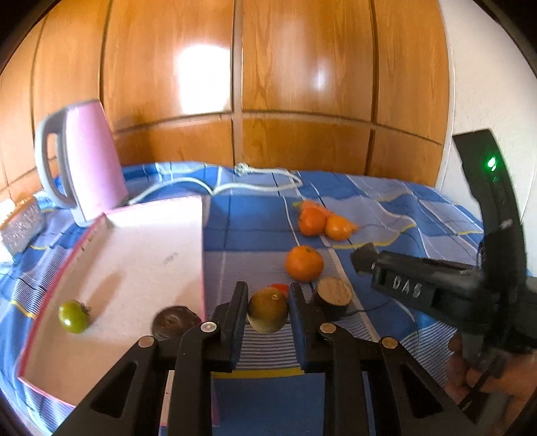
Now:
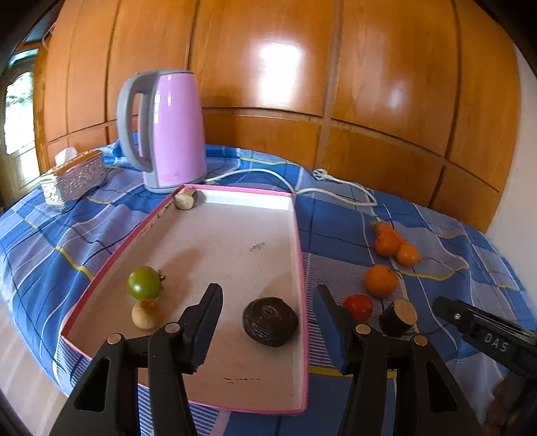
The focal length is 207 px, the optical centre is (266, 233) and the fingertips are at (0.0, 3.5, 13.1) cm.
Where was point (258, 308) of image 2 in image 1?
[160, 319]
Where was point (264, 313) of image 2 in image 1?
[166, 322]
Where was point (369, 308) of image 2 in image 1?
[283, 296]
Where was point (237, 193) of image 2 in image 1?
[150, 209]
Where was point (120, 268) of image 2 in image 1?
[56, 307]
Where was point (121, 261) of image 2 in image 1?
[55, 300]
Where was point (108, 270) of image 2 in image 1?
[46, 311]
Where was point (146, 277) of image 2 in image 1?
[72, 311]
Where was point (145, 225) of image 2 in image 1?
[70, 262]
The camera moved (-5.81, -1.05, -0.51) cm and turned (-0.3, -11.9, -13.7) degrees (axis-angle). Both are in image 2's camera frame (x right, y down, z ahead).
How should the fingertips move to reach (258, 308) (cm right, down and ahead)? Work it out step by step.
In image 1: (160, 319)
Lens distortion: too large to triangulate
Depth ≈ 15.3 cm
Right of the camera ≈ -0.7 cm
Down from the camera ≈ 5.8 cm
From the fingertips = (right, down, depth) − fingertips = (-0.7, 5.8, 15.3) − (0.0, 3.5, 13.1) = (-0.7, 2.3, 2.2) cm
Would the fingertips close on that exact spot? no
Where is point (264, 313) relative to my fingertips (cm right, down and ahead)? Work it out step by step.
In image 1: (166, 322)
Lens distortion: too large to triangulate
Depth ≈ 14.9 cm
Right of the camera ≈ -0.2 cm
Down from the camera ≈ 6.1 cm
From the fingertips = (right, down, depth) − fingertips = (-0.2, 6.1, 14.9) − (0.0, 3.5, 13.1) = (-0.2, 2.6, 1.8) cm
Would the fingertips close on that exact spot? no
